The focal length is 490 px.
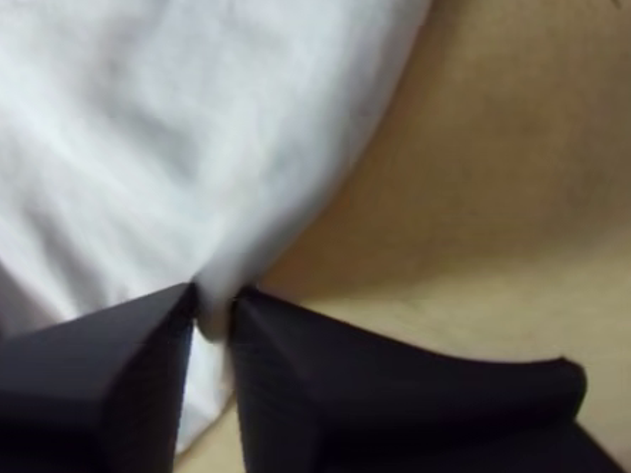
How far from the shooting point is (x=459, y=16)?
81mm

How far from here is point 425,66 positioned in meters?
0.086

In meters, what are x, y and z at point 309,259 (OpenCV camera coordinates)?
(-0.001, 0.005, 0.108)

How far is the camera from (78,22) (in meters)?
0.080

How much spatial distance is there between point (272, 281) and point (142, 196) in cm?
3.4

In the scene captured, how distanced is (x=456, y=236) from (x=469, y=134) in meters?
0.023

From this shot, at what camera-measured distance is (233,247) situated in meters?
0.101

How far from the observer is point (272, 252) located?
102 millimetres

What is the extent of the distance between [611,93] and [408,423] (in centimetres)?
8.3

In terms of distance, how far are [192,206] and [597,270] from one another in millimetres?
98

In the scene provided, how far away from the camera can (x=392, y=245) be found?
0.106 metres

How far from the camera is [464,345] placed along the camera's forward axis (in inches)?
4.71

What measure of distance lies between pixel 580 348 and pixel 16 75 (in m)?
0.157

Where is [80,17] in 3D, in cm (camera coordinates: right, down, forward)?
(-4.5, -4.2, 8.0)

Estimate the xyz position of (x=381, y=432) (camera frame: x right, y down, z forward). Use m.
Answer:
(0.007, 0.018, 0.042)

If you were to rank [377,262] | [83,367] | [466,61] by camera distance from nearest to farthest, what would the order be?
[83,367] < [466,61] < [377,262]

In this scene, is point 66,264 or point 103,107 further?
point 66,264

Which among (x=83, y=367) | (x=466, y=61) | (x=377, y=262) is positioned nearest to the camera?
(x=83, y=367)

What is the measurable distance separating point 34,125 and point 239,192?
48mm

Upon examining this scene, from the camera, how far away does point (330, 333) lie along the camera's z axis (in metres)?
0.072

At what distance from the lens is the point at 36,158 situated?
0.097m

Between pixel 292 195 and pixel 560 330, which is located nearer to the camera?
pixel 292 195
